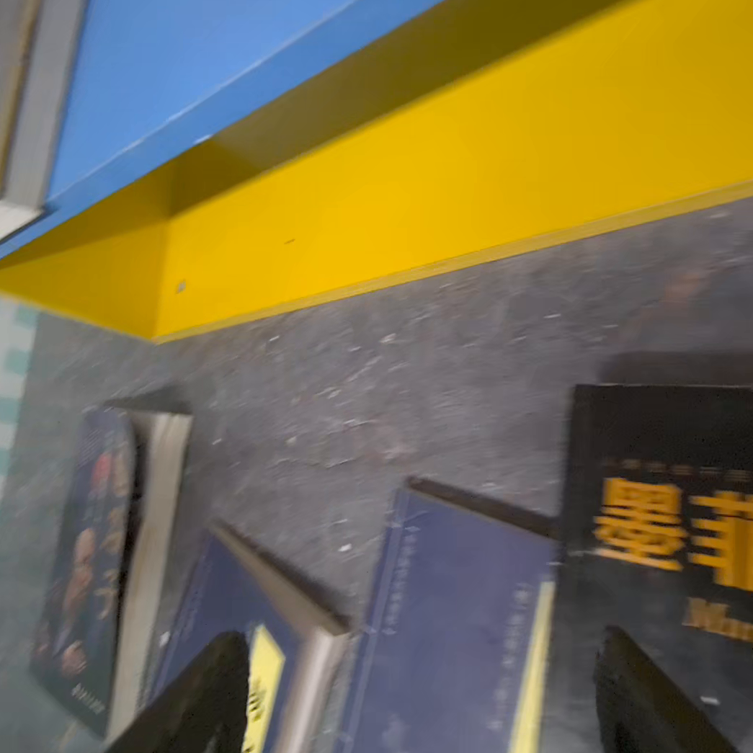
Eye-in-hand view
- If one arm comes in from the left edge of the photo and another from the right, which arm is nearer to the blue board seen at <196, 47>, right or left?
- Left.
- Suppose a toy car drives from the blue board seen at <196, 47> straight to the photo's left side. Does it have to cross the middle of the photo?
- No.
